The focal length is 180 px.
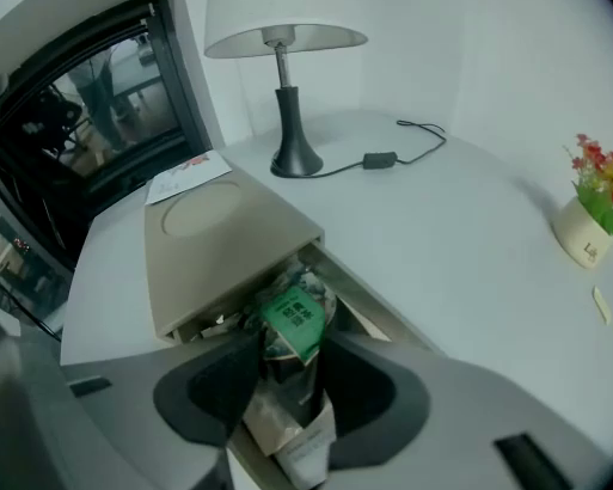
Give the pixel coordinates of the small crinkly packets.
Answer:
[289,322]

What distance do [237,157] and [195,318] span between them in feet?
1.296

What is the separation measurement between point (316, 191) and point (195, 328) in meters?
0.226

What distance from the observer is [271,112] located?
18.52 inches

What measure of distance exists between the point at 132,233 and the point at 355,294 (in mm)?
360

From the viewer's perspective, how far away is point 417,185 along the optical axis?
10.27 inches

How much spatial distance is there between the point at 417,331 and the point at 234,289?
106 millimetres

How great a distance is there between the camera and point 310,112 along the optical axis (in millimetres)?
548

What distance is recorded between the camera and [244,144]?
1.409ft

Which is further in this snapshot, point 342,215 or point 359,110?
point 359,110

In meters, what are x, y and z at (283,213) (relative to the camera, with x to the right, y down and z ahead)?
(-0.016, -0.023, 0.130)

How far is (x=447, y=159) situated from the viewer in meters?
0.324

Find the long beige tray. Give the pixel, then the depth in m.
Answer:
[218, 238], 0.117 m

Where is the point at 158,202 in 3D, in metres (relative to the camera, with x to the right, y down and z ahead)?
(-0.156, -0.045, 0.152)

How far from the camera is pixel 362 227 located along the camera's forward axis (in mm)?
209

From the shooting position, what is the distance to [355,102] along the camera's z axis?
2.053 feet

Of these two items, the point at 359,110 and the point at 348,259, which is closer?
the point at 348,259

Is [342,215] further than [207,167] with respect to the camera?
Yes

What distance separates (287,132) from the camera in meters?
0.260
